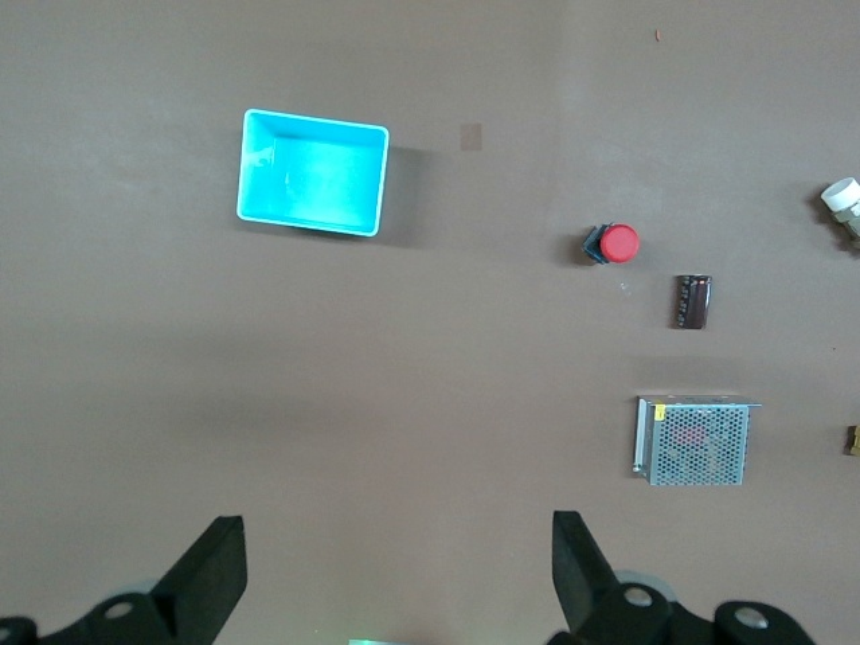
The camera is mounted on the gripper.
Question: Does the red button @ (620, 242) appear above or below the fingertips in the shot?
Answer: Above.

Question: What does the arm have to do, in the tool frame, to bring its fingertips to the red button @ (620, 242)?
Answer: 19.9 centimeters to the right, 11.7 centimeters up, 37.7 centimeters forward.

